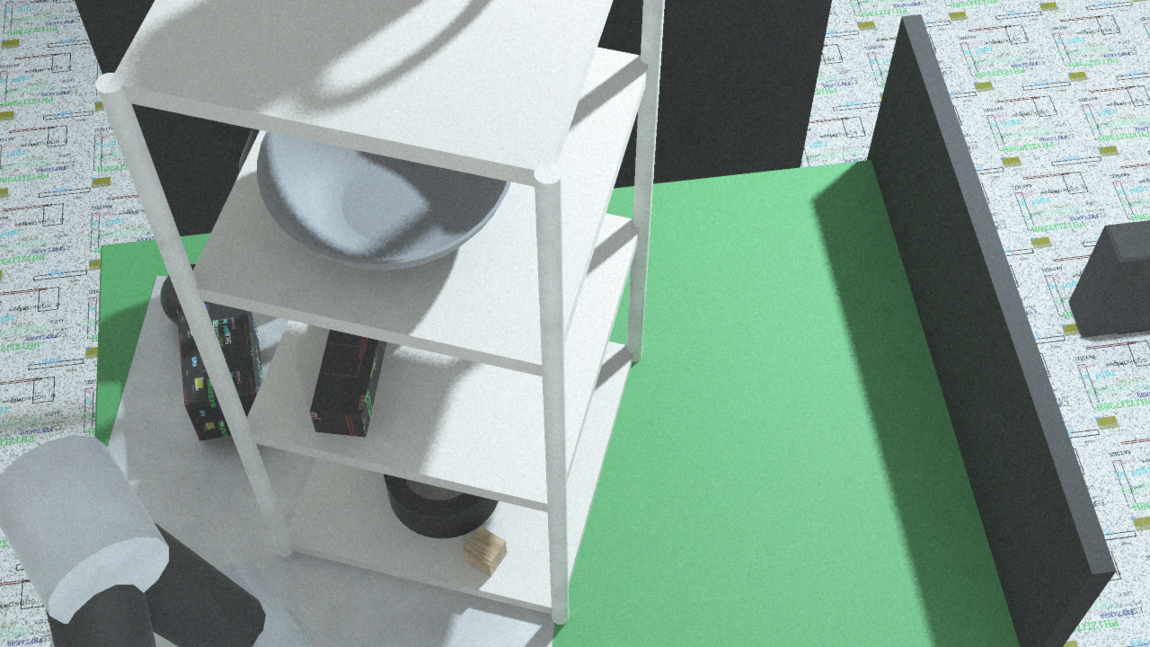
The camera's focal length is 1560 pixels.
**Question:** The block seen at <485, 552> is how far from the camera? Answer in a sentence.
**Answer:** The z-distance from the camera to the block seen at <485, 552> is 1.43 metres.

**Question:** Order the spot at pixel <721, 294> and the spot at pixel <437, 180> by distance to the camera: which is closest? Answer in a sentence.
**Answer:** Of the spot at pixel <721, 294> and the spot at pixel <437, 180>, the one in front from the camera's view is the spot at pixel <437, 180>.

**Question:** Guess how far the spot at pixel <141, 255> is from the lens. Answer in a sentence.
**Answer:** The range from the camera to the spot at pixel <141, 255> is 1.67 metres.

**Question:** What's the as-the-crow-flies distance from the spot at pixel <721, 294> to the block seen at <485, 552>? Answer in a sentence.
**Answer:** The block seen at <485, 552> lies at a distance from the spot at pixel <721, 294> of about 0.40 metres.

**Question:** How far is the spot at pixel <95, 206> from the spot at pixel <537, 100>? Answer in a sentence.
**Answer:** The estimated distance from the spot at pixel <537, 100> to the spot at pixel <95, 206> is 1.97 metres.

**Question:** How much further away from here is the spot at pixel <253, 624> than the spot at pixel <537, 100>? Answer in a sentence.
**Answer:** Subtracting the depth of the spot at pixel <537, 100> from that of the spot at pixel <253, 624> gives 0.32 metres.

